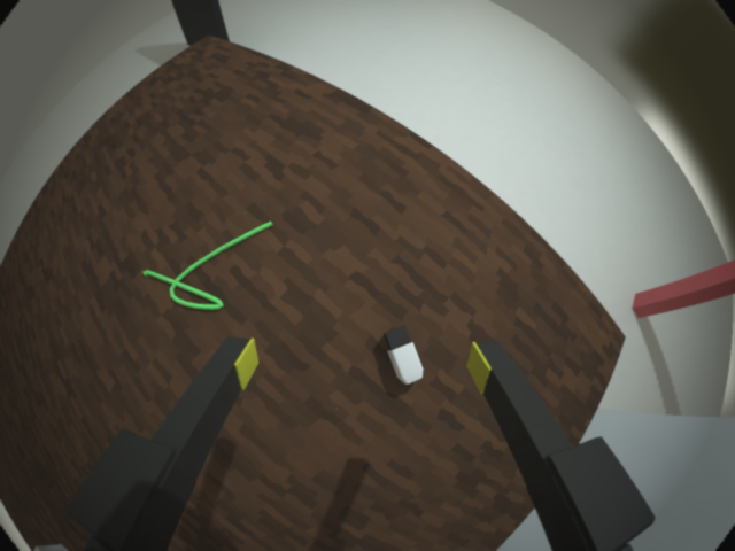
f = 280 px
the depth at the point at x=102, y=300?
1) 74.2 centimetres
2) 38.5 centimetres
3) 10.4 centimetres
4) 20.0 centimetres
4)

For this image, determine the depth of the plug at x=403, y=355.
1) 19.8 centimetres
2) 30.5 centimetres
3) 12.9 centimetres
1)

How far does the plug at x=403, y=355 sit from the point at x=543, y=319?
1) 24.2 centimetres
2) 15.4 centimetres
2)

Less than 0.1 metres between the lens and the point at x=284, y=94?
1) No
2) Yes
1)

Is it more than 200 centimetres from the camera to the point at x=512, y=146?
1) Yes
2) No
2)

